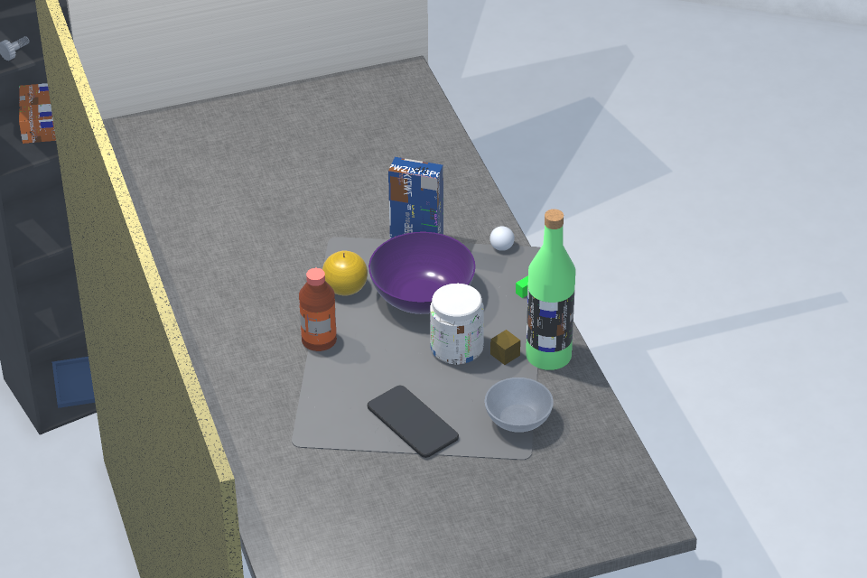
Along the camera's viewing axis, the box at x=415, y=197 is 3.81 meters out.
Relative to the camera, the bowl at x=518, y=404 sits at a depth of 3.62 meters.
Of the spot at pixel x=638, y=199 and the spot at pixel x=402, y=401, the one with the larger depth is the spot at pixel x=638, y=199.
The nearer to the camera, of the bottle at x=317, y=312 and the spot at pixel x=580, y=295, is the bottle at x=317, y=312.
